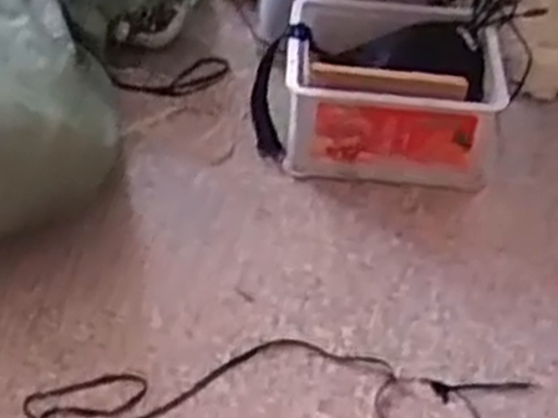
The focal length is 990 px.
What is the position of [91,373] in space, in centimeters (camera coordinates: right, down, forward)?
(-21.2, 18.6, 111.4)

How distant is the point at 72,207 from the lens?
1179 millimetres

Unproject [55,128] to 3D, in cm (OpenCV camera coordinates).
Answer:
(-24.4, -8.8, 107.4)

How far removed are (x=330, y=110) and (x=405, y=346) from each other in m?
0.332

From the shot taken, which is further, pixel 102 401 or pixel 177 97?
pixel 177 97

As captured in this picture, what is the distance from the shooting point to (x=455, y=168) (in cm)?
132.9

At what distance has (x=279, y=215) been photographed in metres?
1.248

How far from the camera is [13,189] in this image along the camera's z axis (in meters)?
1.102

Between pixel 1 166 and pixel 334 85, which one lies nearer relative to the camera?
pixel 1 166

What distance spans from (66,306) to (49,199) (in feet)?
0.415

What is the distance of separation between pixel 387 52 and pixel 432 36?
8.9 centimetres

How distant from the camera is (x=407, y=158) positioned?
1327mm

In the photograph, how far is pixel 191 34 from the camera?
5.017 ft

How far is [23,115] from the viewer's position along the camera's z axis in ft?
3.400

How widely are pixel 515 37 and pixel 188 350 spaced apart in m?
0.708

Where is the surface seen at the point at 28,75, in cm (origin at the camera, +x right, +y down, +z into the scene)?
(-30.0, -16.0, 117.6)

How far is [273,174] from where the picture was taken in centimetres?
136.3

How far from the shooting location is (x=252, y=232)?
122.5cm

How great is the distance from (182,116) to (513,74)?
49.9 cm

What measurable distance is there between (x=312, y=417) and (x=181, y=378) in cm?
15.2

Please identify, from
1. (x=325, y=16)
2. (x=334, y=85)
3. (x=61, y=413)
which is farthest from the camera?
(x=325, y=16)

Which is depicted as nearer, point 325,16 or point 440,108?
point 440,108

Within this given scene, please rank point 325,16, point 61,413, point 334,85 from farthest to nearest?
point 325,16 → point 334,85 → point 61,413
